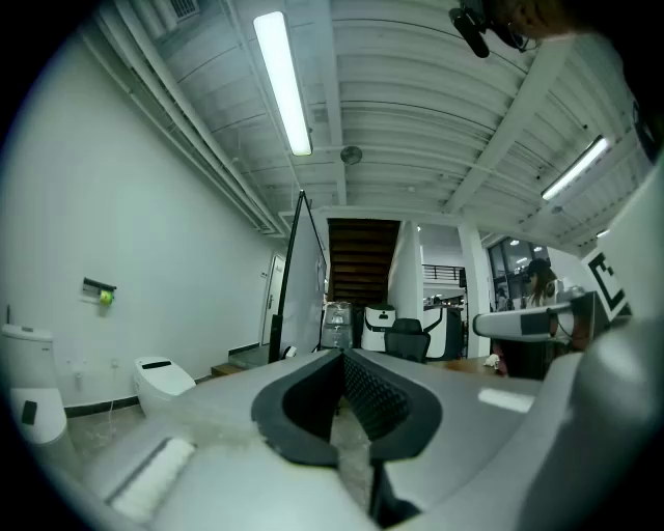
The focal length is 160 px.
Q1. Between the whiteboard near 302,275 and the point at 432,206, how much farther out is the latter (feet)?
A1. about 4.2 feet

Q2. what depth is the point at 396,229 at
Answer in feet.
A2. about 8.5 feet

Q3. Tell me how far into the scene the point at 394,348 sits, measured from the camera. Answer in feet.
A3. about 5.2 feet

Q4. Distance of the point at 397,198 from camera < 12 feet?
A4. yes

